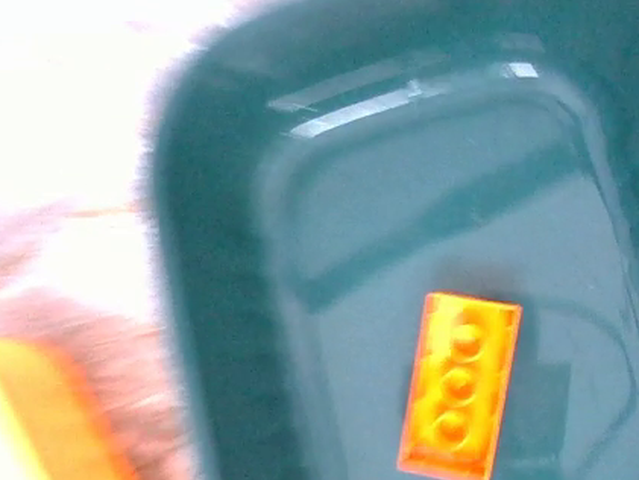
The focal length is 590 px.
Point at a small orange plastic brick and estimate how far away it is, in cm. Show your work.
Location: (466, 339)
Opposite edges: (443, 479), (474, 298)
Apparent span = √((474 - 443)² + (479 - 298)²) = 184 px
Physical span ≈ 6.7 cm
Distance = focal length × physical span / apparent span = 590 × 6.7 / 184 = 21.5 cm
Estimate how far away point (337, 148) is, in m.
0.231
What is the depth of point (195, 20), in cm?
25.4
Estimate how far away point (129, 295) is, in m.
0.258
